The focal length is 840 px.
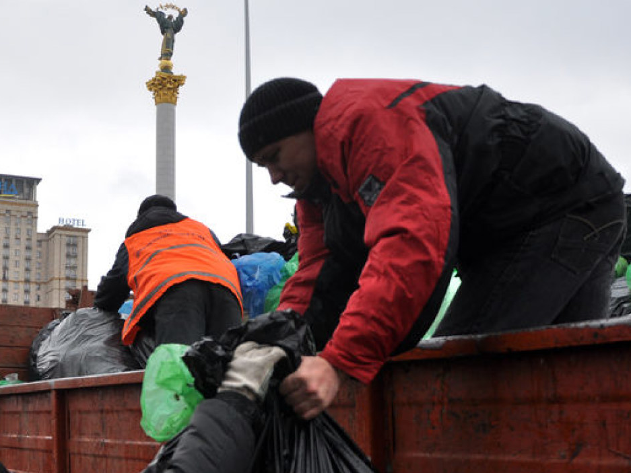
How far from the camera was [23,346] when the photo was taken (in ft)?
19.1

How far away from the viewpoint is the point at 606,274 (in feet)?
7.85

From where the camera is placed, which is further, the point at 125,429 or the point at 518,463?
the point at 125,429

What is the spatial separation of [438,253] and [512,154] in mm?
555

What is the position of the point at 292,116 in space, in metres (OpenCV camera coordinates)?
(-0.06, -0.31, 2.19)

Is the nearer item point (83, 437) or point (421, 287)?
point (421, 287)

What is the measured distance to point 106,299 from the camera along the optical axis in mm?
5241

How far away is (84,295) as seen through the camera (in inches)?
253

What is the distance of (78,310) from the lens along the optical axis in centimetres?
533

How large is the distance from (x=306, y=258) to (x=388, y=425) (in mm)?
736

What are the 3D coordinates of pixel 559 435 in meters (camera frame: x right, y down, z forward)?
(0.50, 0.41, 1.72)

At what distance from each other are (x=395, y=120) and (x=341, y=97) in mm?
210

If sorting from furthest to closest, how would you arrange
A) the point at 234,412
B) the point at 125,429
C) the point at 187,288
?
the point at 187,288 → the point at 125,429 → the point at 234,412

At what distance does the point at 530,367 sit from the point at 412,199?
435 millimetres

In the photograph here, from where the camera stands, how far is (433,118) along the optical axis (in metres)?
2.03

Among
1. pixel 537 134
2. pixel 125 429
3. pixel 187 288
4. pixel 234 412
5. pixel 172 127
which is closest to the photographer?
pixel 234 412

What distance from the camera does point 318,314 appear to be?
2564mm

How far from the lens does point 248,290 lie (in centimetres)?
519

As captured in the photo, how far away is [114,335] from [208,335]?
0.87m

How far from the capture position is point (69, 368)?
4.91 meters

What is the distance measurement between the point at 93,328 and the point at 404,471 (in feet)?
11.5

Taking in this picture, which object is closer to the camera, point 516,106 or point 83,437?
point 516,106

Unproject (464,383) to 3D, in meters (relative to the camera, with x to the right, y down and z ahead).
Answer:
(0.34, 0.34, 1.94)
